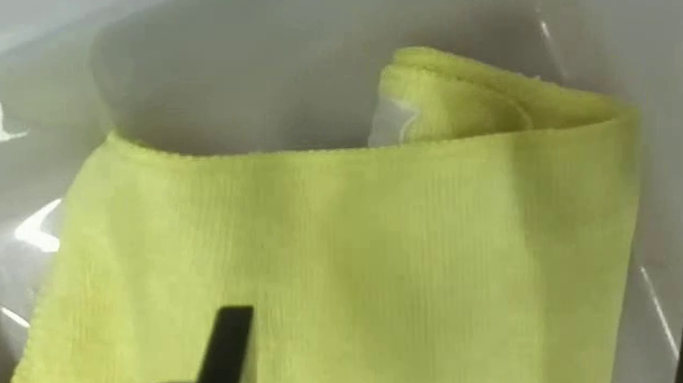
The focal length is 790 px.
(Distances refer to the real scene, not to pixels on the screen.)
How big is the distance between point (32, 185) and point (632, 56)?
0.186 metres

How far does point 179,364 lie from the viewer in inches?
8.11

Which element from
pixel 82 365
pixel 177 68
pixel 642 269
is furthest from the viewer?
pixel 642 269

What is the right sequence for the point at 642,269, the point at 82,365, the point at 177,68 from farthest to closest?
the point at 642,269 > the point at 177,68 > the point at 82,365

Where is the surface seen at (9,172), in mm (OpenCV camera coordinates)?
(-105, -6, 250)

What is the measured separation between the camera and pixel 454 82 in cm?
21.6

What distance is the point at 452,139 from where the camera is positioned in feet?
0.698

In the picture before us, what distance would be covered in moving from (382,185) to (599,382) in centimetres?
8.4

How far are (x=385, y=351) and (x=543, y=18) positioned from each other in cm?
11.2

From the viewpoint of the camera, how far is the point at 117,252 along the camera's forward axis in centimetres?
20.1

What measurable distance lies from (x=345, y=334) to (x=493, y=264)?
4.4cm

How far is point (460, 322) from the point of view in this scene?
0.213 metres

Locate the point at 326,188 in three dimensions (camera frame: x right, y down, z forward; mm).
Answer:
(-4, -1, 206)

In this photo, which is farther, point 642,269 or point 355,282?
point 642,269

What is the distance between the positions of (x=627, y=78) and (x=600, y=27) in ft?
0.055

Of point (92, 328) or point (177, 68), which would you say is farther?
point (177, 68)

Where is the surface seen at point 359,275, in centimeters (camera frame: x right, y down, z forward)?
(0.5, 2.2, 20.7)

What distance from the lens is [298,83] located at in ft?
0.788

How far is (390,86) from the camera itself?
0.220 m

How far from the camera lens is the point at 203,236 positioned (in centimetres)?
20.4

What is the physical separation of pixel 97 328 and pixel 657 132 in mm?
162

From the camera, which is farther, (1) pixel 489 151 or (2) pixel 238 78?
(2) pixel 238 78

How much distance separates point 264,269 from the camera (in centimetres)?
20.4
